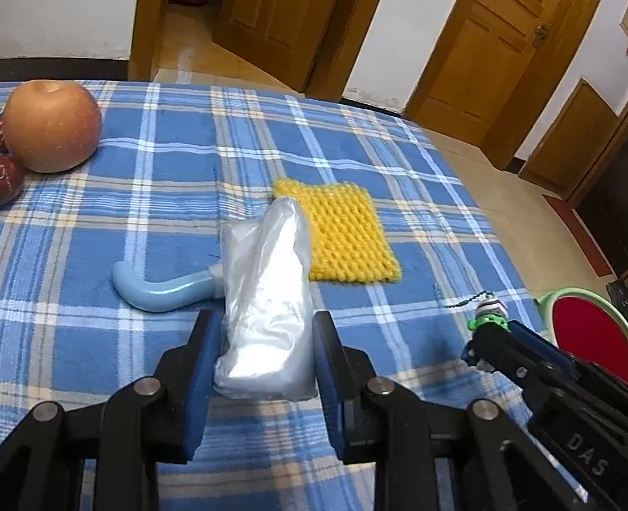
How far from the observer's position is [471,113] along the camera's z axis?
197.7cm

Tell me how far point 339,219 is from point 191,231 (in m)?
0.100

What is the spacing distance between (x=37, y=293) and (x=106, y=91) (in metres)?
0.234

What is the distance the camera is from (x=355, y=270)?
0.224 metres

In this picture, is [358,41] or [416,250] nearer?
[416,250]

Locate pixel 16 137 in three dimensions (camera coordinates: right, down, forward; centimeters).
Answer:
(-18.7, -7.3, 15.3)

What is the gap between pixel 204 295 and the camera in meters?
0.175

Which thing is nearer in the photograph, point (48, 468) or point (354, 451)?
point (48, 468)

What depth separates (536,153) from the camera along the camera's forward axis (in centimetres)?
204.7

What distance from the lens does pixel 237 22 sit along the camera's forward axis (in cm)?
172.6

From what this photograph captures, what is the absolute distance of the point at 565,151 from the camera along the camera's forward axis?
2062mm

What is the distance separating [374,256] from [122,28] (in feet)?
4.820

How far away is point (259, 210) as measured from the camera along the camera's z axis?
241 mm

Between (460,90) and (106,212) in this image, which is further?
(460,90)

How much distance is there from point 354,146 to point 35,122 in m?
0.287

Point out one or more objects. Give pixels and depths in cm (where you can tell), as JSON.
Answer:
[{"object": "light blue curved scrap", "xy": [165, 289], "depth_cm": 16.2}, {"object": "crumpled clear plastic bag", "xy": [268, 303]}, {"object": "yellow foam net", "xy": [345, 238]}]

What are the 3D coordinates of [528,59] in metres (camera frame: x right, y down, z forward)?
(1.433, -1.199, 1.683)

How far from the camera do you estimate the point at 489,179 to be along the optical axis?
191.6 centimetres
